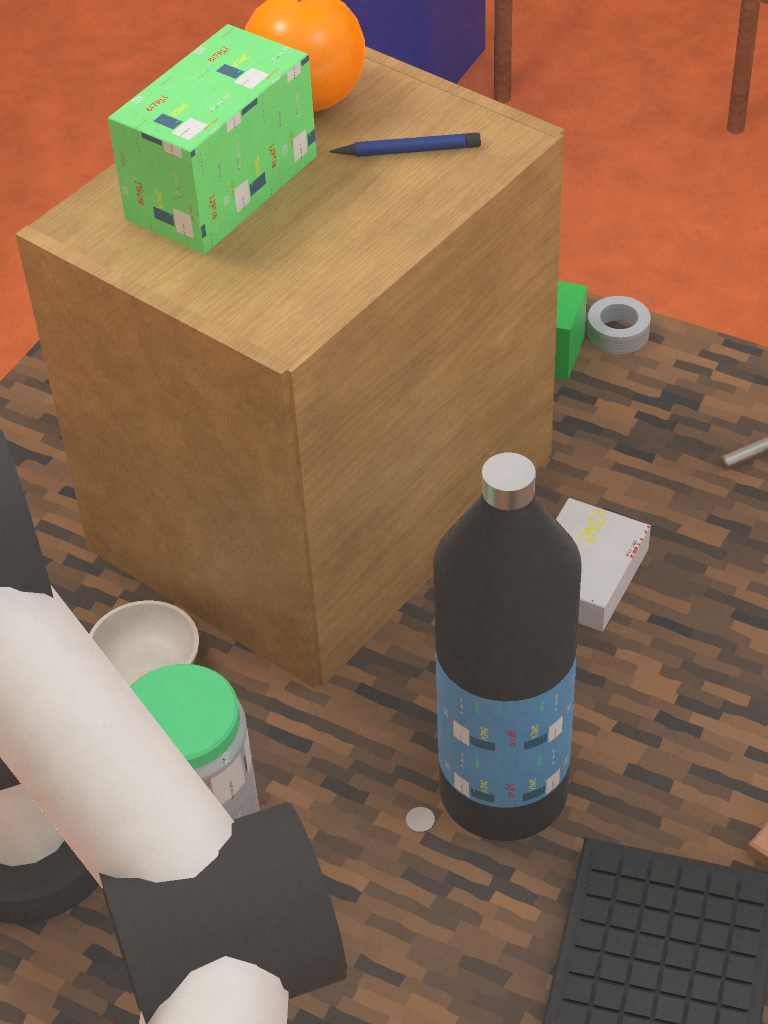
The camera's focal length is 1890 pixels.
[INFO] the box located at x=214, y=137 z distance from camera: 1.16 metres.
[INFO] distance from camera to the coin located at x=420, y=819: 1.28 metres.
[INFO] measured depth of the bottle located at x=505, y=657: 1.12 metres.
